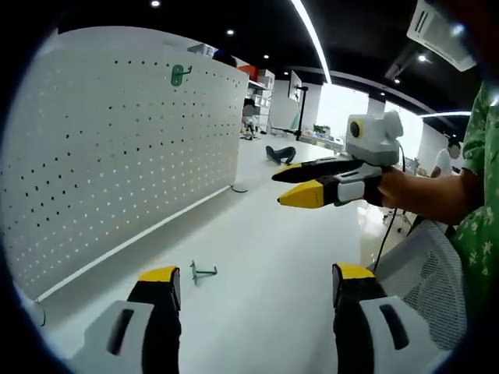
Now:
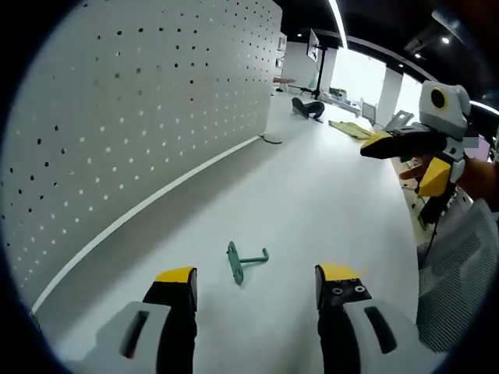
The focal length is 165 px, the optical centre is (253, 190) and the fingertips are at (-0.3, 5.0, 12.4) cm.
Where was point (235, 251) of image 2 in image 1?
[194, 265]
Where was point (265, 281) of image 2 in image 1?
[213, 286]
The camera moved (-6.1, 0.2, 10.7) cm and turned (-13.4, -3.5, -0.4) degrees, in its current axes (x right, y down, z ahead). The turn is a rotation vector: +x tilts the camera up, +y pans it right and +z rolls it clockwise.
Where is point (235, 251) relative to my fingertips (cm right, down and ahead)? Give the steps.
In image 1: (194, 265)
Lens distortion: too large to triangulate
Estimated depth ≈ 15.2 cm
Right of the camera ≈ -1.8 cm
Down from the camera ≈ 5.9 cm
Offset = (right, down, depth) - fingertips = (-1.8, 5.9, 15.2) - (-0.3, 5.0, 12.4) = (-1.5, 0.9, 2.8) cm
Between the fingers? no
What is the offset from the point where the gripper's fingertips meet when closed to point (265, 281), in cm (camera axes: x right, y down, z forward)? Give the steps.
In image 1: (213, 286)
Lens distortion: too large to triangulate
Estimated depth ≈ 14.7 cm
Right of the camera ≈ 1.2 cm
Down from the camera ≈ 9.1 cm
Offset = (right, down, depth) - fingertips = (1.2, 9.1, 14.7) - (-0.3, 5.0, 12.4) = (1.5, 4.1, 2.3) cm
Between the fingers? no
